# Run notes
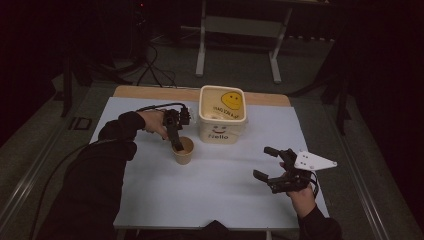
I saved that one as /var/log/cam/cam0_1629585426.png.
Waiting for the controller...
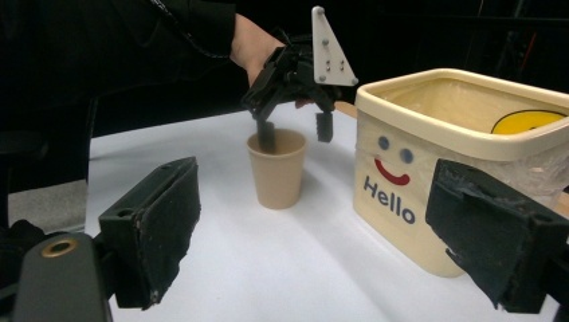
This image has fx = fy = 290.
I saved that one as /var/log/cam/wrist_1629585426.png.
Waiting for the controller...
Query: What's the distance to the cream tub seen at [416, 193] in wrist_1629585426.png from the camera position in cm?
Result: Estimated at 26.0 cm.
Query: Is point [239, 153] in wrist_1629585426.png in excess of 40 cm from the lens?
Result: yep
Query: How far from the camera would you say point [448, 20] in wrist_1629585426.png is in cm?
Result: 104.9 cm from the camera.
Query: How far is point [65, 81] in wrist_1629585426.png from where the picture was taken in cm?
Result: Looks like 32.3 cm.
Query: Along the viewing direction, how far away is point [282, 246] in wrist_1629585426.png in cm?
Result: It's roughly 30.9 cm from the lens.
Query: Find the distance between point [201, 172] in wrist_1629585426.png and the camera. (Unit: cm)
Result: Maybe 44.5 cm.
